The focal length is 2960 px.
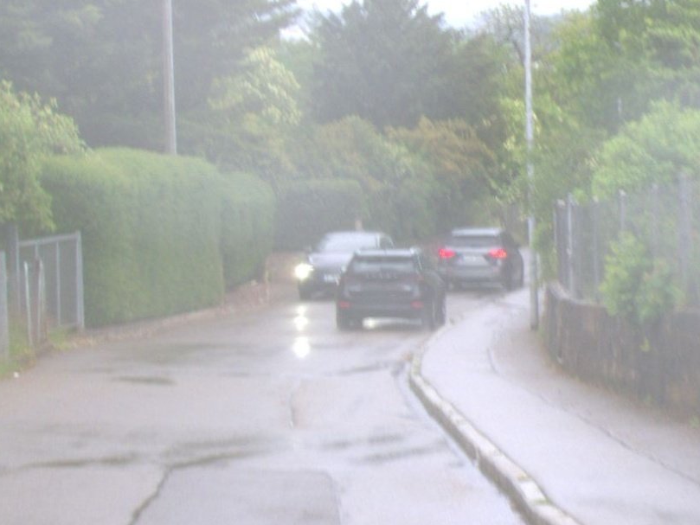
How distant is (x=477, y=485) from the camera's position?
18495 mm

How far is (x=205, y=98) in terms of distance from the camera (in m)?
66.6

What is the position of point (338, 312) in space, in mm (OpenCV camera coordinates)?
(-206, 883, 52496)

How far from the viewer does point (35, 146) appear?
127 ft

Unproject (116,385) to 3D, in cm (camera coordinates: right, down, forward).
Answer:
(-237, 124, 3009)

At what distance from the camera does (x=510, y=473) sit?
62.5 feet

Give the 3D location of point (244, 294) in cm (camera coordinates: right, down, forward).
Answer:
(-204, 61, 5702)

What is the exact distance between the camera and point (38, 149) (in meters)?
38.9

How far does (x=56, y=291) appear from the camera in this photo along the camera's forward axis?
1540 inches

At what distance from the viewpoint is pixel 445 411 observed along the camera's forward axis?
87.1 feet

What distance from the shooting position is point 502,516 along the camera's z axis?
16875mm

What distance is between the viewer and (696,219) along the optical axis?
26.3 metres
